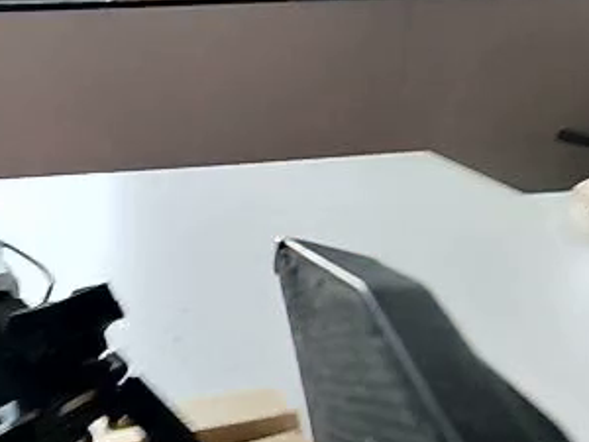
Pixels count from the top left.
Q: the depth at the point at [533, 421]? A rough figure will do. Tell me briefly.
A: Its depth is about 0.07 m.
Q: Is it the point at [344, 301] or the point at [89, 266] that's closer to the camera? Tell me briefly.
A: The point at [344, 301] is closer to the camera.
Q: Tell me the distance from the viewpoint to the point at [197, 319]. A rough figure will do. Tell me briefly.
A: About 0.51 m from the camera.
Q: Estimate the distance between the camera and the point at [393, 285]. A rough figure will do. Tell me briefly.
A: About 0.08 m.
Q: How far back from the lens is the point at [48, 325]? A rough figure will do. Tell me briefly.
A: Looks like 0.24 m.
